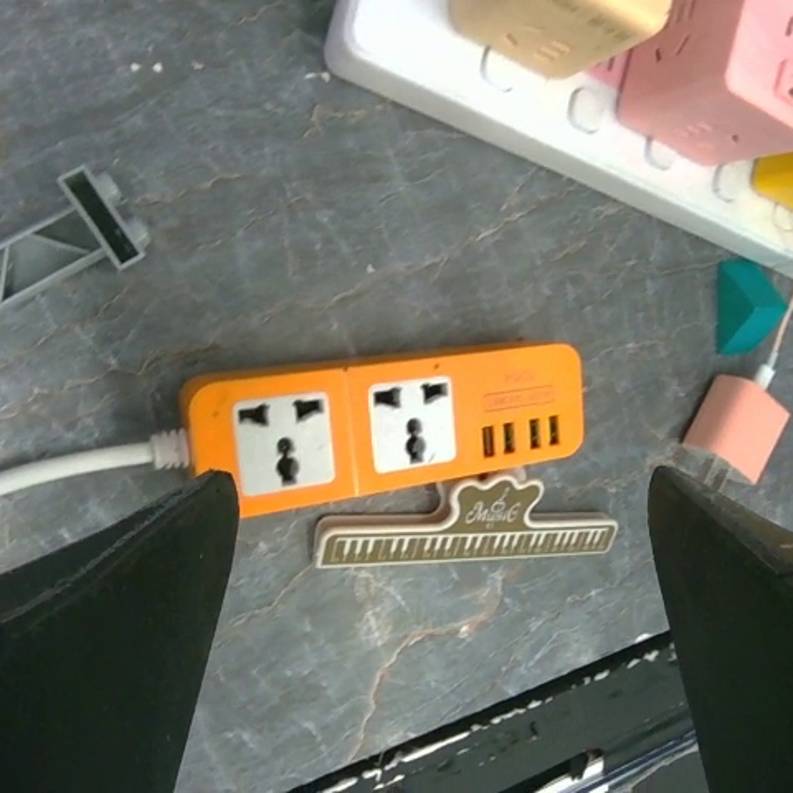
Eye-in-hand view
Operator: If someone pokes the left side of the piano-keyboard clip located at x=465, y=529 from the camera's perspective, does it slide farther or closer with respect to the pink charger located at x=736, y=427?
Robot: closer
Operator: Poking the pink charger located at x=736, y=427 so it moves toward the image's vertical centre line: left or right side?
Robot: right
